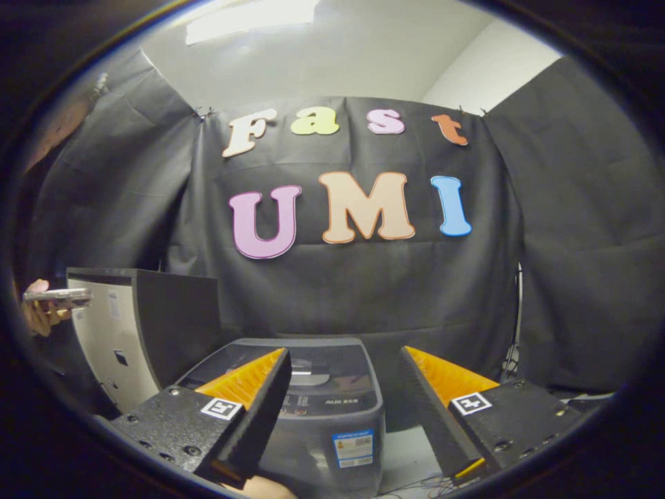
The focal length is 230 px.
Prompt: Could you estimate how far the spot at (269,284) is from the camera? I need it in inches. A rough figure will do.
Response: 25 inches

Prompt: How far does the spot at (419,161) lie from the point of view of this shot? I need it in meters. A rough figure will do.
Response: 0.74 meters

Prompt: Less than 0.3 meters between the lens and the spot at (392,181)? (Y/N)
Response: N

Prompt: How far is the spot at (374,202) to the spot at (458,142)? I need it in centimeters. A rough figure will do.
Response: 58 centimeters

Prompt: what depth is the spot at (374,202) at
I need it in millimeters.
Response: 680 millimeters

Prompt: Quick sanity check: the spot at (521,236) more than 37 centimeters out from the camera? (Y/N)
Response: Y

